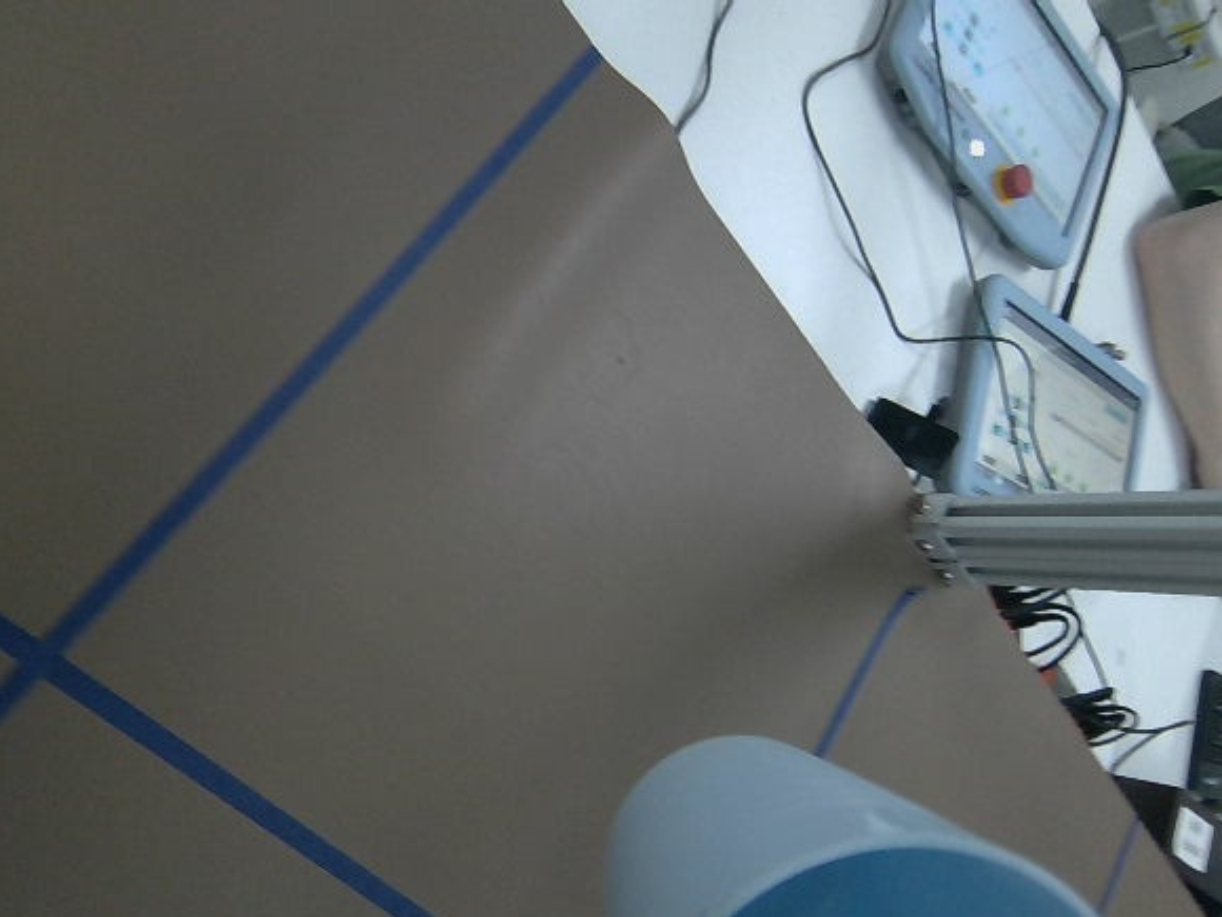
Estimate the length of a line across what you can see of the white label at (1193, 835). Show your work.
Real size: about 4.2 cm
Edge pixels: (1187, 864), (1198, 815)
Size in the image = sqrt((1198 - 1187)^2 + (864 - 815)^2) = 50 px
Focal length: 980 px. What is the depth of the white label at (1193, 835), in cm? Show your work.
Distance = focal length * real size / size in the image = 980 * 4.2 / 50 = 82.3 cm
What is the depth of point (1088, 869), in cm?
72.5
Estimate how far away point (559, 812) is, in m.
0.481
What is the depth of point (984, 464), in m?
0.814
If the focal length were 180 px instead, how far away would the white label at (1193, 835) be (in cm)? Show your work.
Distance = focal length * real size / size in the image = 180 * 4.2 / 50 = 15.1 cm
